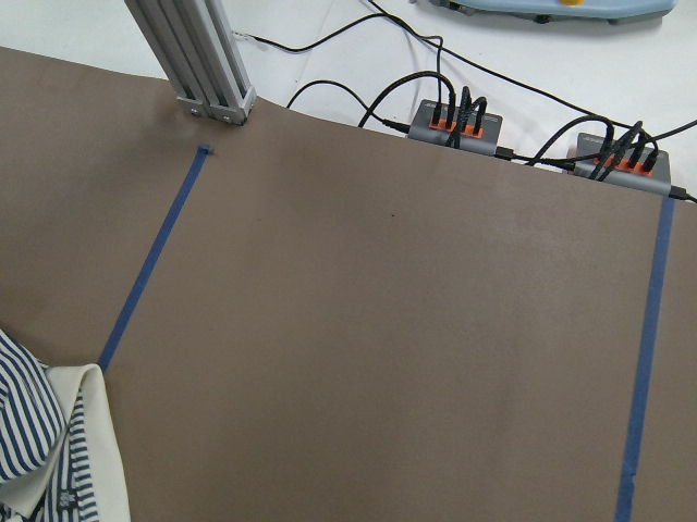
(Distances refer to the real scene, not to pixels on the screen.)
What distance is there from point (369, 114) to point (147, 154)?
24.3cm

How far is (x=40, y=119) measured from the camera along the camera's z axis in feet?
1.62

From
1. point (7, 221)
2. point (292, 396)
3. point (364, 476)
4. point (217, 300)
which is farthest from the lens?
point (7, 221)

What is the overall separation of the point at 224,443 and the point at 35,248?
0.806 feet

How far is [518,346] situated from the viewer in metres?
0.38

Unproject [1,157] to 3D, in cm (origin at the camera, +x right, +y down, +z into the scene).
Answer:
(-33.4, -9.8, 48.2)

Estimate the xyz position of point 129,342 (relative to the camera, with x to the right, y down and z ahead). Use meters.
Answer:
(-0.178, 0.067, 0.407)

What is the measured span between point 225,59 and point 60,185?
0.20 meters

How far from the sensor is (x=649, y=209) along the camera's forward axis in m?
0.42

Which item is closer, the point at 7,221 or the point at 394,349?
the point at 394,349

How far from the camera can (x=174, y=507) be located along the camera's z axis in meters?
0.36

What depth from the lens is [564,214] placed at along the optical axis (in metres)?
0.42

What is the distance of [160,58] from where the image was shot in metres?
0.41

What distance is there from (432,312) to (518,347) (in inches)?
2.74

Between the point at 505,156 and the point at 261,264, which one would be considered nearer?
the point at 261,264

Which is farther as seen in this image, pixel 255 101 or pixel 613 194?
pixel 255 101

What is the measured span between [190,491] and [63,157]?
0.33 meters

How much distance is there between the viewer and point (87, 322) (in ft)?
1.36

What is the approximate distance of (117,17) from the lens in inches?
26.73

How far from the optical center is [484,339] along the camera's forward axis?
38.8 cm

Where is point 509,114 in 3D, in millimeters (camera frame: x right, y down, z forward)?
(183, -167, 579)

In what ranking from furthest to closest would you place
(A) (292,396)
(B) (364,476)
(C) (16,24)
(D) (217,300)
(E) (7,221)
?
1. (C) (16,24)
2. (E) (7,221)
3. (D) (217,300)
4. (A) (292,396)
5. (B) (364,476)

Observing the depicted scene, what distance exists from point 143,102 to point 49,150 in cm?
9.9
